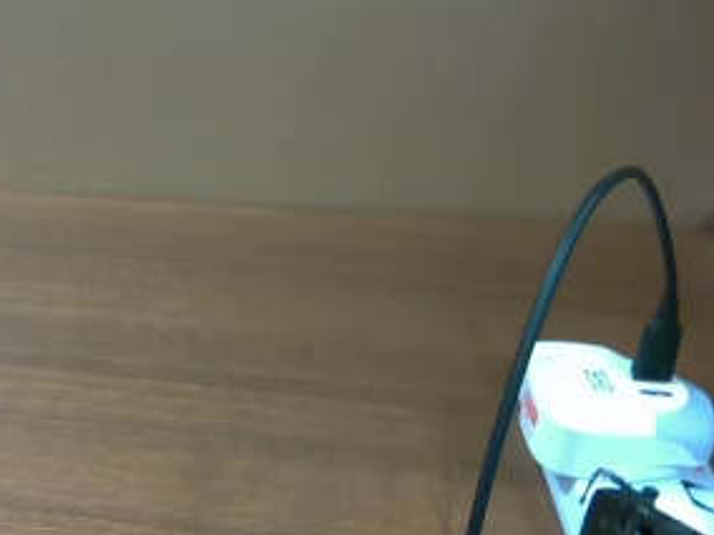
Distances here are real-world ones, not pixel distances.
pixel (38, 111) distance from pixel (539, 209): 39.1 cm
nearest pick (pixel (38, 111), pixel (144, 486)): Pixel (144, 486)
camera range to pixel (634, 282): 58.3 cm
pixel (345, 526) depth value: 35.5 cm
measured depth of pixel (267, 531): 34.7 cm
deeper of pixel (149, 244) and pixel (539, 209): Pixel (539, 209)
